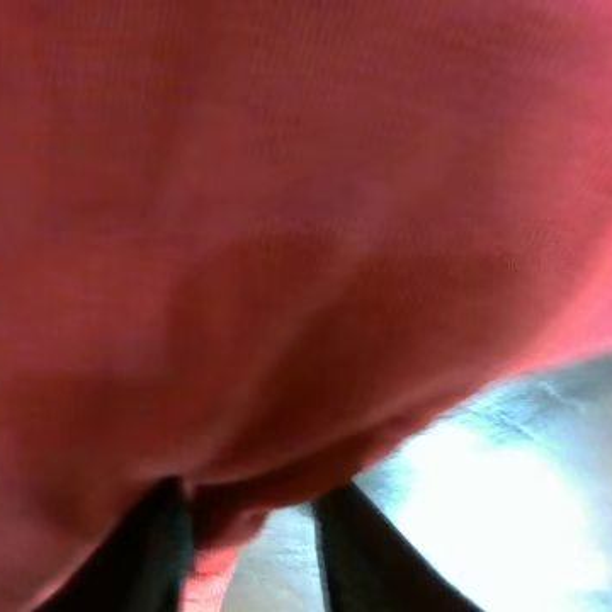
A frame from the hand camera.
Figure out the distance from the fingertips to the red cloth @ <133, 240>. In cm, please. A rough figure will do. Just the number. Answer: 5
